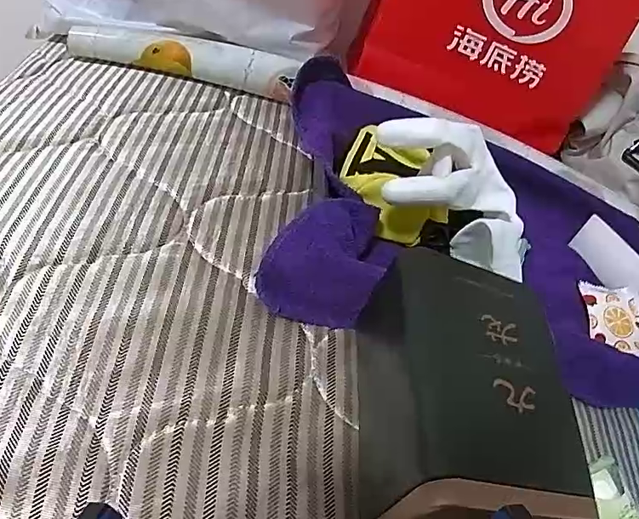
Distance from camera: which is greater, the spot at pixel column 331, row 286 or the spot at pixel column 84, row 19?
The spot at pixel column 84, row 19.
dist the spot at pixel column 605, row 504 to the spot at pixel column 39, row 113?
41.0 cm.
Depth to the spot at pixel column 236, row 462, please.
19.4 cm.
